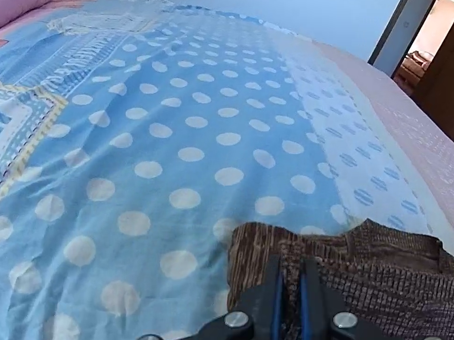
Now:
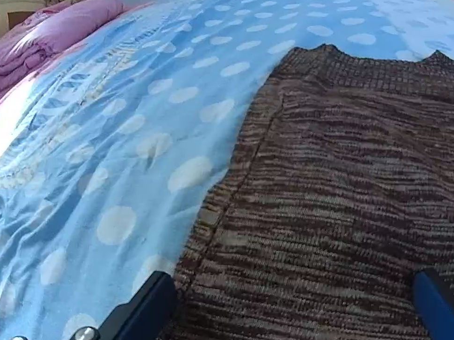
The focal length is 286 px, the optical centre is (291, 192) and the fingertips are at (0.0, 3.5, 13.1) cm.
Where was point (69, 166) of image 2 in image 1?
[18, 297]
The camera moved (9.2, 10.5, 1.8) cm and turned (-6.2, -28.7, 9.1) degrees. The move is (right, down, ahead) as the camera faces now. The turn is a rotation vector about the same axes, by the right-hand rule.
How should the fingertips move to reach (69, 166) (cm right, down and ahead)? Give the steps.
Match in image 1: (18, 297)
Lens distortion: too large to triangulate
Estimated depth ~ 19.3 cm
Right of the camera ~ -19.3 cm
Down from the camera ~ -2.3 cm
Offset = (right, down, depth) - fingertips = (-19.3, -2.3, 19.3) - (0.0, 3.5, 13.1) = (-19.3, -5.8, 6.2) cm
Between the fingers? no
